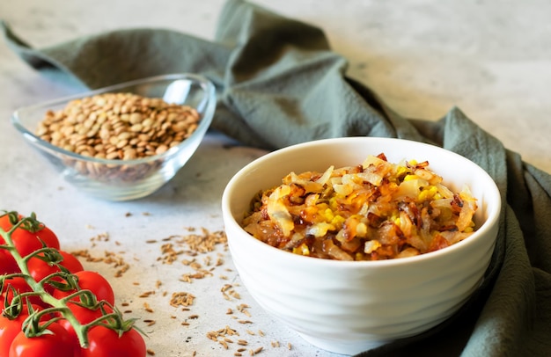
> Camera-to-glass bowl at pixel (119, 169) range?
0.66 meters
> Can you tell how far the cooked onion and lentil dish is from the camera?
0.52 meters
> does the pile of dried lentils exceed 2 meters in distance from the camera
no
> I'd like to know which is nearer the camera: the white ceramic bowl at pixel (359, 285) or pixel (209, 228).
the white ceramic bowl at pixel (359, 285)
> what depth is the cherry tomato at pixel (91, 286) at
0.55 meters
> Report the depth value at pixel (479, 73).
0.83 meters
